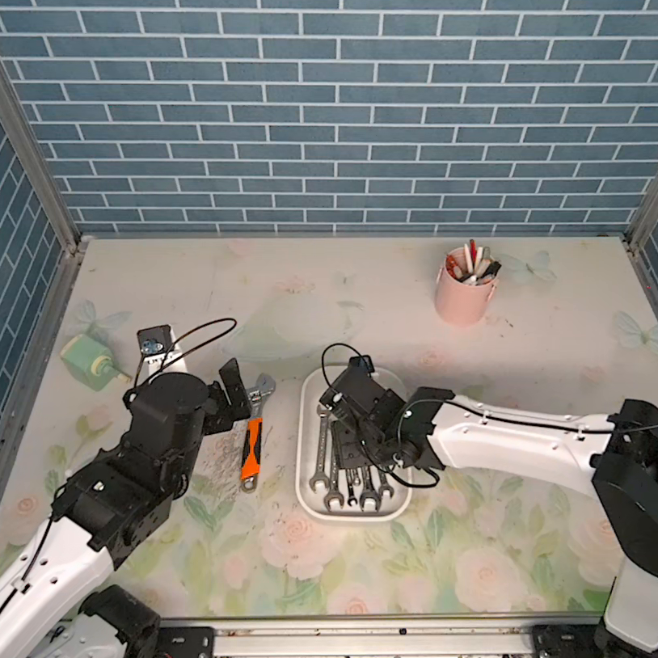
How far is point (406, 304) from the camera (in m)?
1.12
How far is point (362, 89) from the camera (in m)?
1.01
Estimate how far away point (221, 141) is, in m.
1.09
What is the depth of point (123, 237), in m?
1.26
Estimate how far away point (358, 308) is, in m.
1.12
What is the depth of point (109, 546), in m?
0.51
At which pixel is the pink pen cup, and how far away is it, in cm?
(461, 300), 103.6 cm
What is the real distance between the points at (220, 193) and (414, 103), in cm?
42.2
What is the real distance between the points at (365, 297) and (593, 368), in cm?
42.1
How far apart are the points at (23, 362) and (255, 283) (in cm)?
44.9
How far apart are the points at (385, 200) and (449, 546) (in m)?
0.65
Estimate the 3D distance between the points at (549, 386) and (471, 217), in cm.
39.8
